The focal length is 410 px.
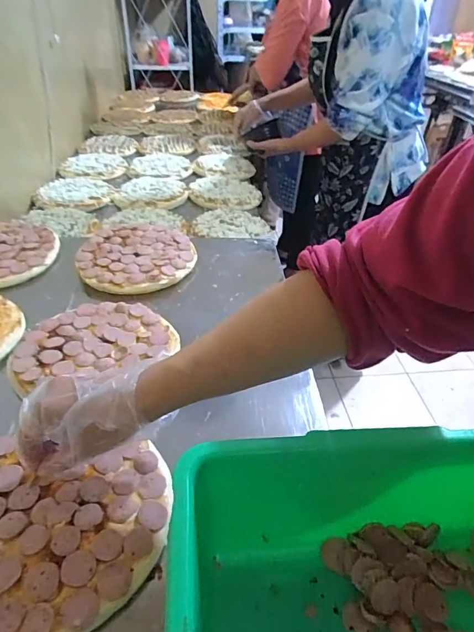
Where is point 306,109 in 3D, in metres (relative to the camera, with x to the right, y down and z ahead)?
(0.258, -0.769, 1.533)

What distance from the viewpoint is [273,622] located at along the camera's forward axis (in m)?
0.312

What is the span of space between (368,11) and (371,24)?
25 millimetres

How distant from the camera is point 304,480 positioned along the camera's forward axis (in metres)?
0.308

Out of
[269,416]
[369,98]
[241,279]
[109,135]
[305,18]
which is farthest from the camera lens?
[109,135]

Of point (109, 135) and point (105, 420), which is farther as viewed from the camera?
point (109, 135)

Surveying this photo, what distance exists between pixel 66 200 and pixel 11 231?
350 millimetres

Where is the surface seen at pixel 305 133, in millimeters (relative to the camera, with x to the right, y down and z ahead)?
(194, -512, 1158)

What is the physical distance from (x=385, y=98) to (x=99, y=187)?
2.641 ft

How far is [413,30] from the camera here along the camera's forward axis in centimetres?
94.7

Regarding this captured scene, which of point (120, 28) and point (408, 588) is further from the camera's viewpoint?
point (120, 28)

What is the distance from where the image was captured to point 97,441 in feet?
1.085

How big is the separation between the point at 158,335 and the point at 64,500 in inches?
9.50

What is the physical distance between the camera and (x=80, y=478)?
0.390 meters

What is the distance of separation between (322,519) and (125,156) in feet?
4.616

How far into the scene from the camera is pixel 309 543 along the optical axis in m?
0.343

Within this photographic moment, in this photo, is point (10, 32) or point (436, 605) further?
point (10, 32)

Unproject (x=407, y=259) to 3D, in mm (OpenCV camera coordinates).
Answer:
(101, -33, 242)

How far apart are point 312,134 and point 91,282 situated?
79.7 cm

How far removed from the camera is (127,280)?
26.21 inches

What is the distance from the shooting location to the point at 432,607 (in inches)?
12.40

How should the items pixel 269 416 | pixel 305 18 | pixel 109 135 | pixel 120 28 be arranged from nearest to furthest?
pixel 269 416
pixel 305 18
pixel 109 135
pixel 120 28

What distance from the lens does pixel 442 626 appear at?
309 mm
